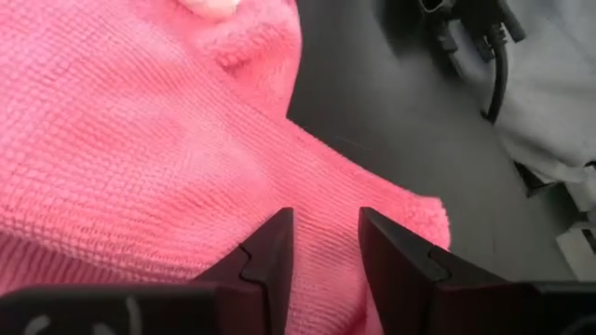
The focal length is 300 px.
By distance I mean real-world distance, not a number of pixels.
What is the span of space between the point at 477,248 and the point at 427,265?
10.6cm

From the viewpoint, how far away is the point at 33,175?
0.07 metres

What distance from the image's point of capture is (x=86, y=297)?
1.38 inches

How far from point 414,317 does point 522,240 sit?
134mm

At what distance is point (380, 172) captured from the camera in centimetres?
14.3

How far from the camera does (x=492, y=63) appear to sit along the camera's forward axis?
0.18 metres

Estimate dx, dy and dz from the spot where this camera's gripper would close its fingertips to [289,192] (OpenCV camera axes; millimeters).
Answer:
(-14, -11, 5)

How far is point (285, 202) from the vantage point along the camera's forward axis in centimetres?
11.2

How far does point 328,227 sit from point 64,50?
0.10 m

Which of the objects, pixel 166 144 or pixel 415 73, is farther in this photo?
pixel 415 73

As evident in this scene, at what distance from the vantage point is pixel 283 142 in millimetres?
117

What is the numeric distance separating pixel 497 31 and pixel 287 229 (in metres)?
0.17

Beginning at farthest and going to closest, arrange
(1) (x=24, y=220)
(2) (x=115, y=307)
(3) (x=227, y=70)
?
(3) (x=227, y=70) → (1) (x=24, y=220) → (2) (x=115, y=307)

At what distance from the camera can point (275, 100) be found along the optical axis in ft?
0.41

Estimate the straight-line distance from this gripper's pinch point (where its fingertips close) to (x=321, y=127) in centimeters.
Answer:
5.0

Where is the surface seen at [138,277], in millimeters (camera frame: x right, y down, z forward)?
(-44, 29, 81)

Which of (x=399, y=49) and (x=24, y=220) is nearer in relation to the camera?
(x=24, y=220)

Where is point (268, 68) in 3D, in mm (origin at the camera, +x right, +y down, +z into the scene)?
(-13, -43, 125)

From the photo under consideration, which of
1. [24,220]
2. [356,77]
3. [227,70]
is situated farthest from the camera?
[356,77]

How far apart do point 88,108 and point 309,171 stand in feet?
0.25

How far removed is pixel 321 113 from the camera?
0.14 meters

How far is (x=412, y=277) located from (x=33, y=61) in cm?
11.5

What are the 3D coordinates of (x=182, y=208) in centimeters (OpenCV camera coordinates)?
(-3.5, 1.1, 9.0)

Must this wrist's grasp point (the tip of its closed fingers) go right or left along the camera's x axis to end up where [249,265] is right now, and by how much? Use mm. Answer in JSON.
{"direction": "left", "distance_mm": 21}

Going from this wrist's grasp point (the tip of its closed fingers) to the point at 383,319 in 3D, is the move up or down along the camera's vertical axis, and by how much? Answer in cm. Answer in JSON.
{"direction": "down", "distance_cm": 2.3}

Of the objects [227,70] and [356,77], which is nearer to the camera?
[227,70]

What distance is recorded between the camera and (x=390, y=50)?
177 mm
